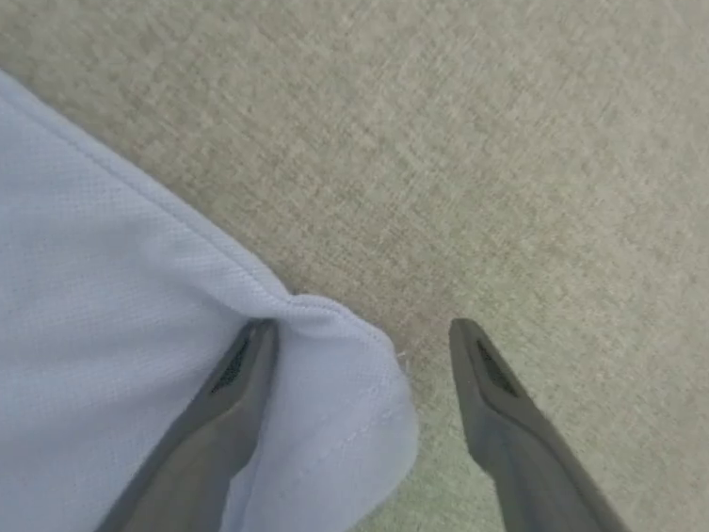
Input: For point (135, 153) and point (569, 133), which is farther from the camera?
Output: point (569, 133)
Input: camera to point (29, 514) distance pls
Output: 7.9cm
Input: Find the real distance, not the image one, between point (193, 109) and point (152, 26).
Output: 1.6cm
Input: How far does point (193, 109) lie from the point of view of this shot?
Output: 8.4cm
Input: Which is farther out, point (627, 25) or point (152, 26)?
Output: point (627, 25)
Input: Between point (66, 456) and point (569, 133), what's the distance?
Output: 13.0cm
